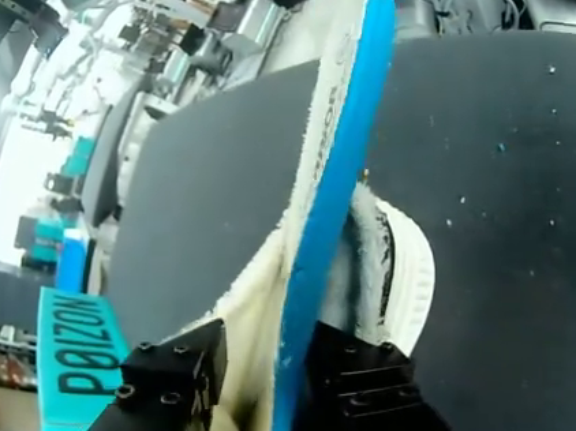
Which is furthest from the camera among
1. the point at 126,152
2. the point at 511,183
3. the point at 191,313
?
the point at 126,152

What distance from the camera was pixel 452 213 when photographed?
0.130 metres

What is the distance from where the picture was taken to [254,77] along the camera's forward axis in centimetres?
163.7

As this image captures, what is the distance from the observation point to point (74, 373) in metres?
0.251

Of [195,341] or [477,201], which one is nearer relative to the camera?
[195,341]

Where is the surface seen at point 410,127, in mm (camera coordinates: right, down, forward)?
(74, -53, 158)

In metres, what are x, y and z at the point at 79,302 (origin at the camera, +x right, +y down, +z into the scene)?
(-0.413, 0.174, 0.448)

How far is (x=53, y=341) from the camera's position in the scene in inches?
11.29

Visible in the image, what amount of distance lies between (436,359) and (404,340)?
0.020 metres

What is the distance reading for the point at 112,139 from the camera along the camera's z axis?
3.506 ft

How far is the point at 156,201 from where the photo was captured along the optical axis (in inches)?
16.32

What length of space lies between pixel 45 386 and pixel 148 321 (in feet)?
0.577

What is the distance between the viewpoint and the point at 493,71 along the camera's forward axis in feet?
0.401

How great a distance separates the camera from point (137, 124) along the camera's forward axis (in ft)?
3.469

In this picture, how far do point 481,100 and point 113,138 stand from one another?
4.259ft

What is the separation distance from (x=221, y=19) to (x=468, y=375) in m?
1.950

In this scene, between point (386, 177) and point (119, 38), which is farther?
point (119, 38)
